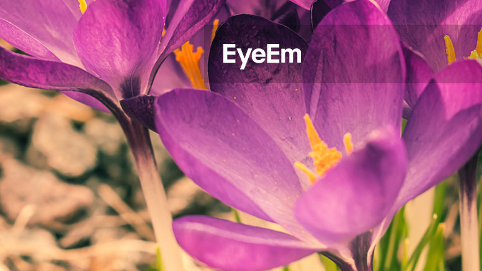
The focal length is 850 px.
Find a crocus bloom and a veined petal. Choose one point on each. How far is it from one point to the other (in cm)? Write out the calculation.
Crocus bloom: at (100, 25), depth ≈ 17.5 cm
Veined petal: at (353, 72), depth ≈ 17.5 cm
Difference in the image plane ≈ 5.3 cm
Depth difference = 17.5 - 17.5 = 0.0 cm
Distance = √(difference in the image plane² + depth difference²) = √(5.3² + 0.0²) = 5.3 cm
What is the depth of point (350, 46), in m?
0.171
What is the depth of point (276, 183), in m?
0.178
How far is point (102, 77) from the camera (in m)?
0.186
